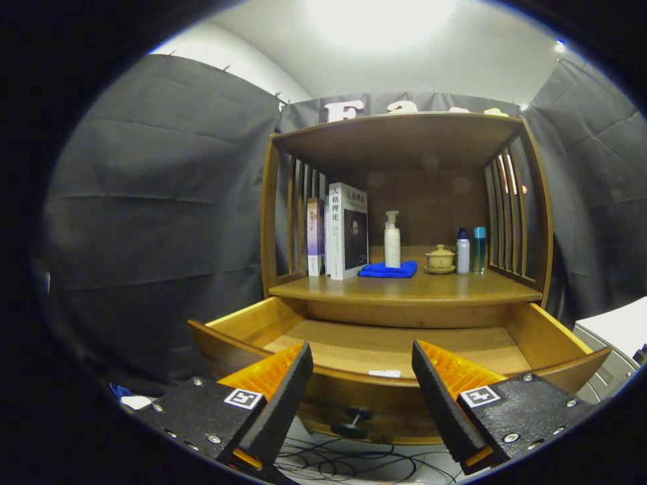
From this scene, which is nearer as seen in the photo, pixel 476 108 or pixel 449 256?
pixel 449 256

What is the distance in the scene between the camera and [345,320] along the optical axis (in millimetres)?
502

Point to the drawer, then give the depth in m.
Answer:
(394, 397), 0.138 m

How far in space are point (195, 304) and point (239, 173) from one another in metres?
0.795

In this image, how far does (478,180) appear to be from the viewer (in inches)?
22.35

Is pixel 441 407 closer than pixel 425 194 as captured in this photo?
Yes

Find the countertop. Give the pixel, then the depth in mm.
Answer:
(461,288), 360 mm

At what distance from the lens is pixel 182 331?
2.363ft

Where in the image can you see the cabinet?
[276, 202]

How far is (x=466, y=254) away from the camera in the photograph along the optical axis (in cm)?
48.3

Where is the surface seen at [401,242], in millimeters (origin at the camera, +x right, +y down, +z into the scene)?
(253, -2, 690)

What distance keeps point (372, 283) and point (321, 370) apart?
1.064 ft

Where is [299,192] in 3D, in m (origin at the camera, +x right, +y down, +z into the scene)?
(-0.069, -0.158, 0.594)

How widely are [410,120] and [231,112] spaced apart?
1.156 metres

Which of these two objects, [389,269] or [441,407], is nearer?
[441,407]

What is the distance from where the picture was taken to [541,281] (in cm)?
22.9

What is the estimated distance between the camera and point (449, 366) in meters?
0.089

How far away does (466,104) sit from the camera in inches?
44.08

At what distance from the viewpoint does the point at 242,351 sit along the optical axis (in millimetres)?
214

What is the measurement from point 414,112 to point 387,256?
432mm
